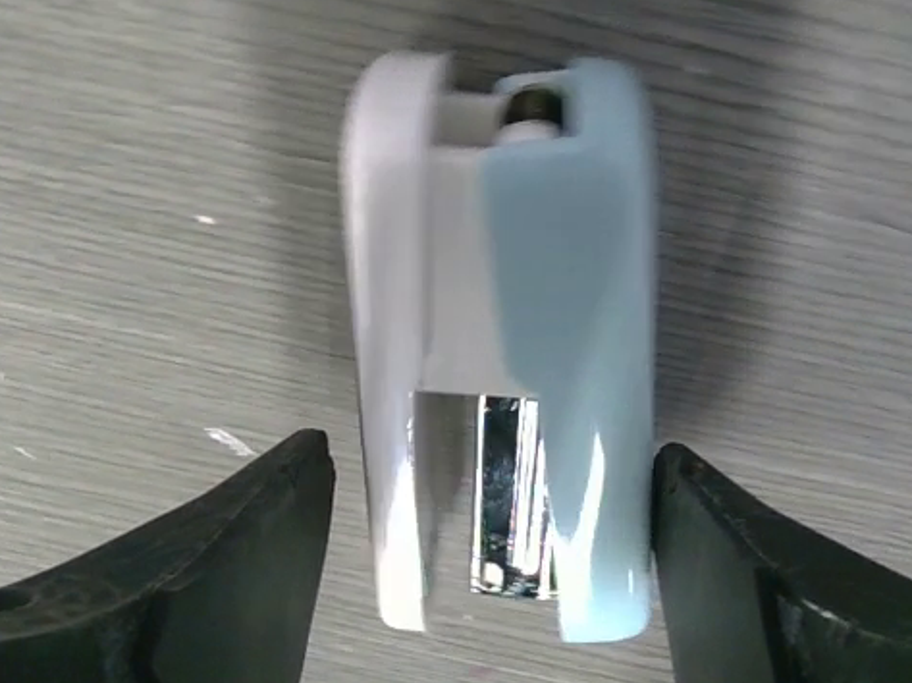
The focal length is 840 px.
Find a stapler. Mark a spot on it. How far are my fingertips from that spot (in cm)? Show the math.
Where the fingertips would meet: at (486, 450), depth: about 14.9 cm
Stapler: at (496, 180), depth: about 9.7 cm
Ahead = object depth - fingertip depth = 9.7 - 14.9 = -5.2 cm
Right of the fingertips: about 0.2 cm
Down from the fingertips: about -3.7 cm
Total distance = sqrt(ahead^2 + right^2 + down^2) = sqrt((-5.2)^2 + 0.2^2 + (-3.7)^2) = 6.4 cm
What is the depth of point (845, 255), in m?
0.131
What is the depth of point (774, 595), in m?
0.079
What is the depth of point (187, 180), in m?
0.134
